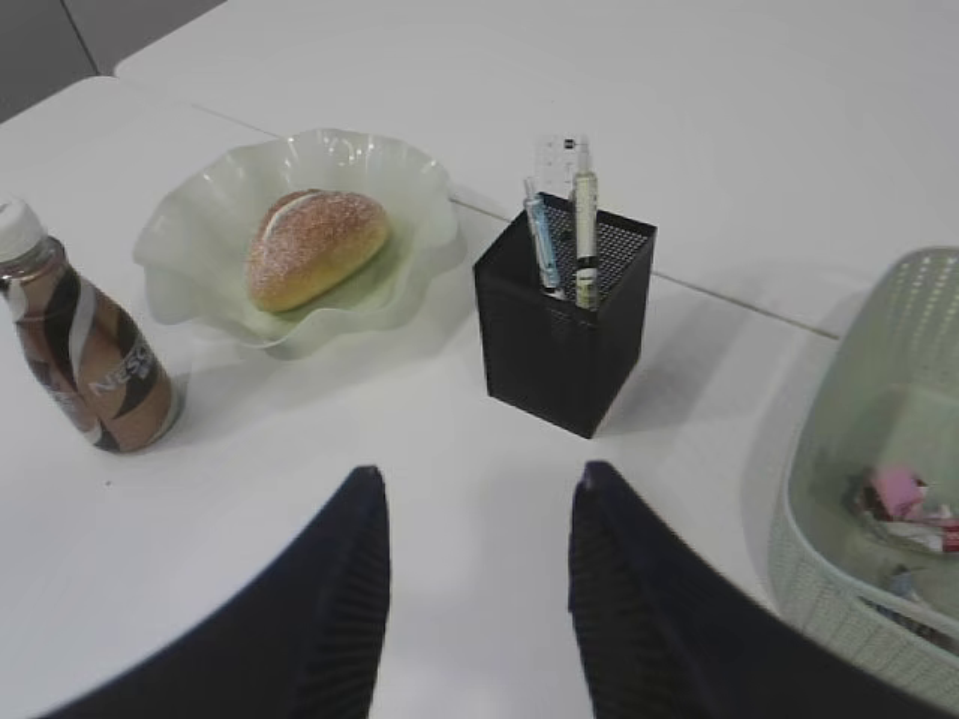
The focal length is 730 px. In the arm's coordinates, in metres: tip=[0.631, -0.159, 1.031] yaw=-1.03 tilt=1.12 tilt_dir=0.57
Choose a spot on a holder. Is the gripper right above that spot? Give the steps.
Holder: pixel (558, 358)
Spot straight below the gripper: below the image
Offset right in the image: about 0.034 m
Offset up in the image: about 0.178 m
Image right, in the arm's axes = (cos(yaw), sin(yaw)) = (cos(-1.03), sin(-1.03)) = (0.515, -0.857)
Image up, in the arm's axes = (-sin(yaw), cos(yaw)) = (0.857, 0.515)
Move = offset right * image right + offset up * image up = 0.034 * (0.515, -0.857) + 0.178 * (0.857, 0.515) = (0.170, 0.063) m
New position = tip + move = (0.631, -0.159) + (0.170, 0.063) = (0.801, -0.096) m
Length of the move = sqrt(0.170^2 + 0.063^2) = 0.181 m
Lined up (within 0.02 m)? 0.181 >= 0.02, so no
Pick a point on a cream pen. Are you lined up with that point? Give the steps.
Cream pen: pixel (585, 180)
Spot straight below the gripper: below the image
Offset right in the image: about 0.052 m
Offset up in the image: about 0.237 m
Image right, in the arm's axes = (cos(yaw), sin(yaw)) = (cos(-1.03), sin(-1.03)) = (0.515, -0.857)
Image up, in the arm's axes = (-sin(yaw), cos(yaw)) = (0.857, 0.515)
Move = offset right * image right + offset up * image up = 0.052 * (0.515, -0.857) + 0.237 * (0.857, 0.515) = (0.230, 0.077) m
New position = tip + move = (0.631, -0.159) + (0.230, 0.077) = (0.861, -0.082) m
Length of the move = sqrt(0.230^2 + 0.077^2) = 0.243 m
Lined up (within 0.02 m)? 0.243 >= 0.02, so no
